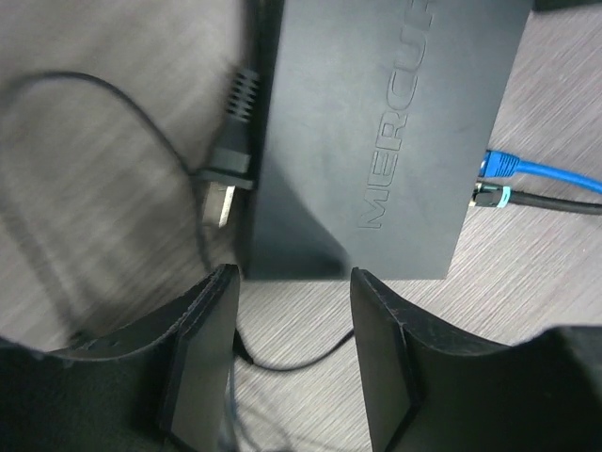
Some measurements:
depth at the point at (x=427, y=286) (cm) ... 21.2
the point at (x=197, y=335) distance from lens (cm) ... 8.8
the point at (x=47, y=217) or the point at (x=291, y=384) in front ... point at (x=47, y=217)
